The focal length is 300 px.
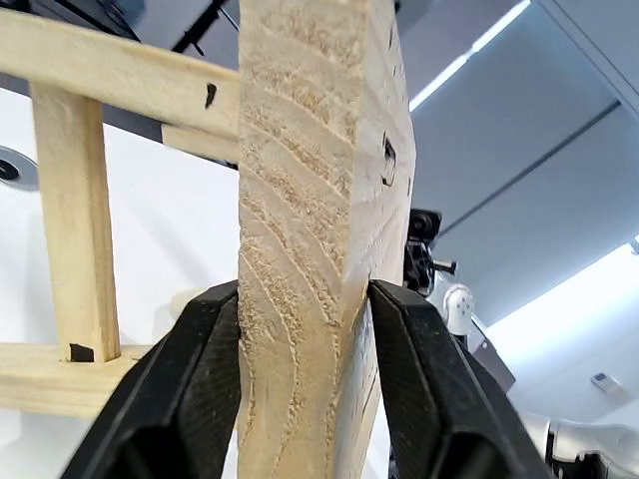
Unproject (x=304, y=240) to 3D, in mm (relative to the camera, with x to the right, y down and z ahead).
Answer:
(-4, -5, 74)

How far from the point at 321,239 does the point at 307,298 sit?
1.5cm

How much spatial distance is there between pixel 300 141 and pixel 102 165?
116 mm

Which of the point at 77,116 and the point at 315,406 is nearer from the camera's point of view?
the point at 315,406

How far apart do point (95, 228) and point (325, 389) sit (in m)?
0.132

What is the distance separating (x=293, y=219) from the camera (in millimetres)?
74

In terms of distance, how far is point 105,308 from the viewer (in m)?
0.148

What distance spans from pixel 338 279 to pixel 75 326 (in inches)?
5.71

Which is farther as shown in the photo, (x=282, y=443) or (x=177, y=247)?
(x=177, y=247)

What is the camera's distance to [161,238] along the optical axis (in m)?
0.406

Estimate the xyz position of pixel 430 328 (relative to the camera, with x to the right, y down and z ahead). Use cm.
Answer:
(2.5, 1.5, 6.8)

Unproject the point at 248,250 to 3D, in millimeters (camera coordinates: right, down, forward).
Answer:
(-18, -3, 76)

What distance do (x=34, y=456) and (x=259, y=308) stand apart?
0.219 meters

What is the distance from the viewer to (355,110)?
6.9 centimetres

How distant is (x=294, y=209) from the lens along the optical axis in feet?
0.240

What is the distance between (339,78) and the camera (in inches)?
2.68

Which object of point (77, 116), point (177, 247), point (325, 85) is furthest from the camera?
point (177, 247)

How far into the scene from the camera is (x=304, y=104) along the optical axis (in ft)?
0.230

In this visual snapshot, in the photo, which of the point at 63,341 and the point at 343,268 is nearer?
the point at 343,268

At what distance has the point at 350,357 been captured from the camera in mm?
85

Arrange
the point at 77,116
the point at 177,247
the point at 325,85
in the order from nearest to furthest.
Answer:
1. the point at 325,85
2. the point at 77,116
3. the point at 177,247

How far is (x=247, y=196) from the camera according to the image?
0.075 m

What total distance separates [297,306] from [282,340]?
1.0 centimetres
